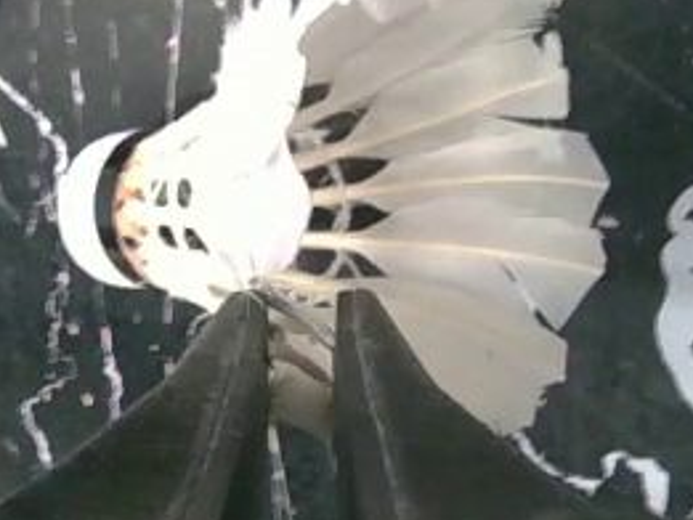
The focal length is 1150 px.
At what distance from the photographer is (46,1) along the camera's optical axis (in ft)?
0.651

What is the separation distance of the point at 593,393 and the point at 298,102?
0.237 ft

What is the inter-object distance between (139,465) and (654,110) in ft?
0.322

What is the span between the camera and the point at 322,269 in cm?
14.9

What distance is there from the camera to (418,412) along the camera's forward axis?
10.1 cm

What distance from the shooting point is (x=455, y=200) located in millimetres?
150

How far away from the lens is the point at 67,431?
0.250 metres

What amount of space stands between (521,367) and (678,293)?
0.030 metres

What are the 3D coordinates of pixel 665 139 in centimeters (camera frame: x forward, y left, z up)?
(16.0, -4.4, 1.7)

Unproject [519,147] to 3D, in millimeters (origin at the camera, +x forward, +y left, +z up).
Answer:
(149, -22, 15)

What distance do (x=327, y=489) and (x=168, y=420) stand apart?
0.065ft

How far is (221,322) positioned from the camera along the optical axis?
0.129m

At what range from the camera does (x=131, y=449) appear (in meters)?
0.092

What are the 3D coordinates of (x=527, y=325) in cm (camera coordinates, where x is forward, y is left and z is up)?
(15.5, -2.4, -0.8)

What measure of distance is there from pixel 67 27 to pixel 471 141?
0.087 meters

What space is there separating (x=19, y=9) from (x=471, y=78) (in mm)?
96

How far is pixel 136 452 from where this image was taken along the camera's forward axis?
0.091 m

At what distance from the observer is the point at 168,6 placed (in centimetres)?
18.7
